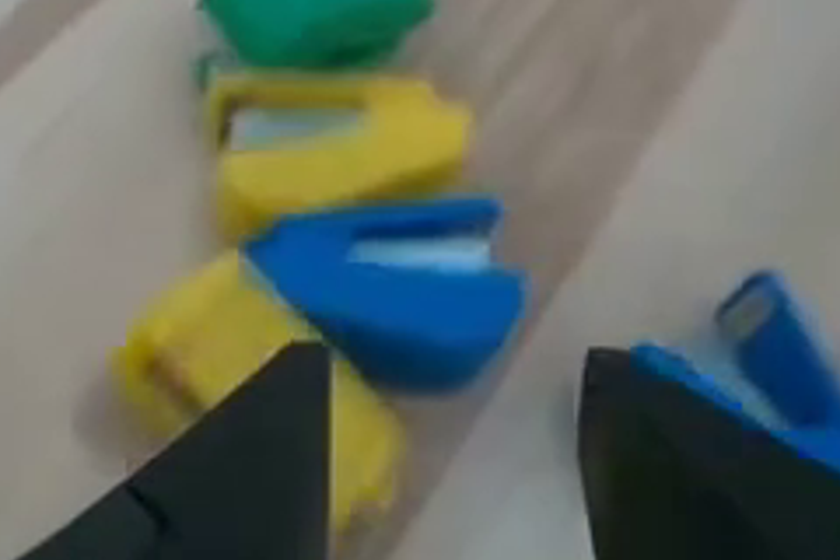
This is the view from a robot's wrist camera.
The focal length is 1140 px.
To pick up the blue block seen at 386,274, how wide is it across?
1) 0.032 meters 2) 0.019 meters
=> 1
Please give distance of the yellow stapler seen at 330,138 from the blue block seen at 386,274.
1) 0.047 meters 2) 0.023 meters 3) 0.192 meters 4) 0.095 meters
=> 2
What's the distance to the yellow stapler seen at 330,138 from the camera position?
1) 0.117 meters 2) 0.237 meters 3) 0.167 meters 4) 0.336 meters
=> 3
